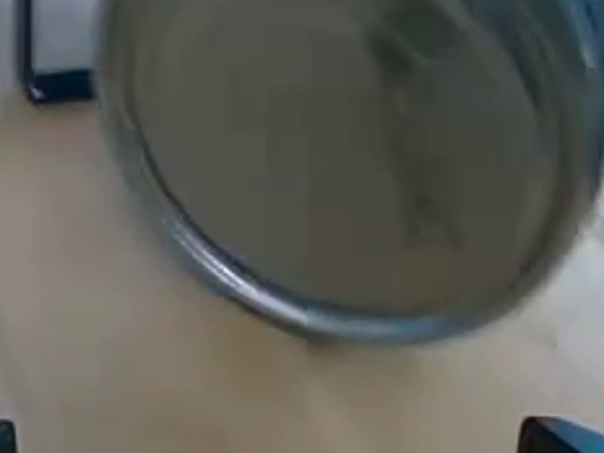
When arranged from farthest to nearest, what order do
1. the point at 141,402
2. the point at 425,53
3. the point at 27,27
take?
the point at 27,27 > the point at 141,402 > the point at 425,53

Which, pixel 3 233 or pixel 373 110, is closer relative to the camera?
pixel 373 110

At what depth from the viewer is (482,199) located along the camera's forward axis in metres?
0.128

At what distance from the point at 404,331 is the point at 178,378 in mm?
40

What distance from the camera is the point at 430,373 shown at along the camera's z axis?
0.163m

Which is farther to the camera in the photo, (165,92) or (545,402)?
(545,402)

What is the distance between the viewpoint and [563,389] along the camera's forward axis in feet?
0.551

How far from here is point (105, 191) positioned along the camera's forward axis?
0.178 metres

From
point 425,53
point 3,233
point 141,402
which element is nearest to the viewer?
point 425,53

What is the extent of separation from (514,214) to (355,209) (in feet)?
0.079

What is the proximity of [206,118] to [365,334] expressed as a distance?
0.152ft

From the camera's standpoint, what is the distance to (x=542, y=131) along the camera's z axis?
0.394 feet

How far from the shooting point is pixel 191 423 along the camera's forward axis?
14.1cm

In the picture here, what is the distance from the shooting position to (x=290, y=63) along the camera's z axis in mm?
128

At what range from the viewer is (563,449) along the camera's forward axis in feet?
0.318

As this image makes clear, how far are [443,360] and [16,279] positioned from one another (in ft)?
0.273

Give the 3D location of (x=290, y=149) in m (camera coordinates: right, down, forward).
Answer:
(-0.002, -0.012, 0.135)

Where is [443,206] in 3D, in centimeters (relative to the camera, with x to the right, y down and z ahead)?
(2.1, -0.3, 13.1)

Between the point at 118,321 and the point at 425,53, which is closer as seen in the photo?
the point at 425,53

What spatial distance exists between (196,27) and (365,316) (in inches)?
2.18

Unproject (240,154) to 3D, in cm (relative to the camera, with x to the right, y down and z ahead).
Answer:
(-1.0, -1.1, 13.8)

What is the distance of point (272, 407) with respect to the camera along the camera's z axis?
14.8 centimetres

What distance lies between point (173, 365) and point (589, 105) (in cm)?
7.9
